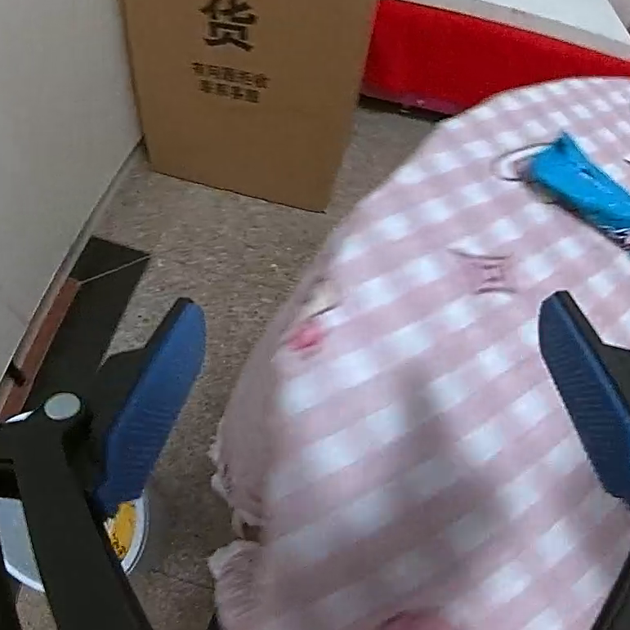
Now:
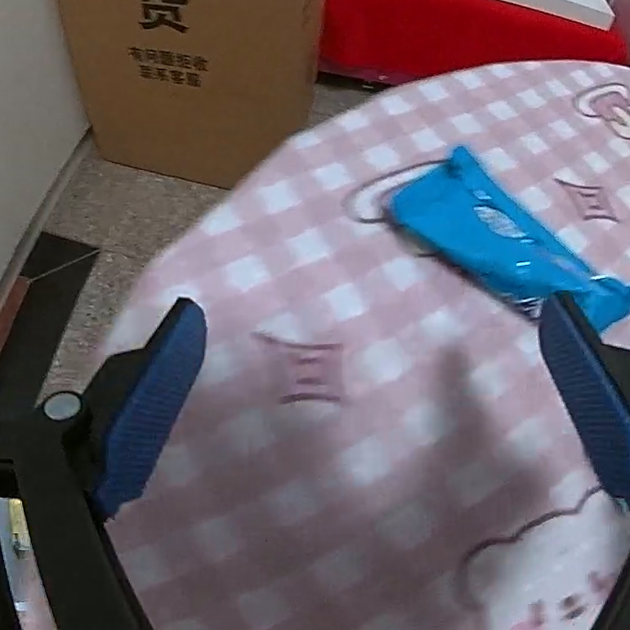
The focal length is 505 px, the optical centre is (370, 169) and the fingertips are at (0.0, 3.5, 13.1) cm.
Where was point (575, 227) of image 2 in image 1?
out of view
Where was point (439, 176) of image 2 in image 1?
[552, 152]
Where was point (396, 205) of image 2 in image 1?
[531, 167]
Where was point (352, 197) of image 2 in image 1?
[496, 163]
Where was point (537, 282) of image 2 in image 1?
[628, 218]
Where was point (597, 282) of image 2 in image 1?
out of view
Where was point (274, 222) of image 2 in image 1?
[446, 178]
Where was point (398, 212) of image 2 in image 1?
[532, 171]
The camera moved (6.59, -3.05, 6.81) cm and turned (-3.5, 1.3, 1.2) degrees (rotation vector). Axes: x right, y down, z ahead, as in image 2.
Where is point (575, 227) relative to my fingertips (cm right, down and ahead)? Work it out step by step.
Match in image 1: out of view, so can't triangulate
Estimated depth ≈ 19.9 cm
Right of the camera ≈ 8.6 cm
Down from the camera ≈ 2.4 cm
Offset = (right, down, depth) - fingertips = (8.6, 2.4, 19.9) - (0.0, 3.5, 13.1) = (8.6, -1.1, 6.8) cm
Would the fingertips close on that exact spot? no
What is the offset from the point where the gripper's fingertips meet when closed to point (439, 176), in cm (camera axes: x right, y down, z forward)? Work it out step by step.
Match in image 1: (552, 152)
Lens distortion: too large to triangulate
Estimated depth ≈ 19.5 cm
Right of the camera = (x - centre x) · depth / focal length = (439 - 370) · 19.5 / 505 = 2.7 cm
Down from the camera = (y - centre y) · depth / focal length = (176 - 169) · 19.5 / 505 = 0.3 cm
Offset = (right, down, depth) - fingertips = (2.7, 0.3, 19.5) - (0.0, 3.5, 13.1) = (2.7, -3.2, 6.4) cm
Would the fingertips close on that exact spot? no
